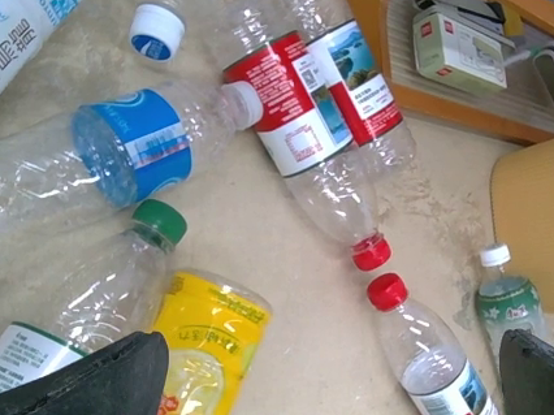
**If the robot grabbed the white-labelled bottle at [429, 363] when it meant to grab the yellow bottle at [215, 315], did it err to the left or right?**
Right.

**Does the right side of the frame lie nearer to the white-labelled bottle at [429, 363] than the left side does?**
Yes.

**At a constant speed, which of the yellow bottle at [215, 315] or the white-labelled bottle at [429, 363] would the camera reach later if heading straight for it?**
The white-labelled bottle.

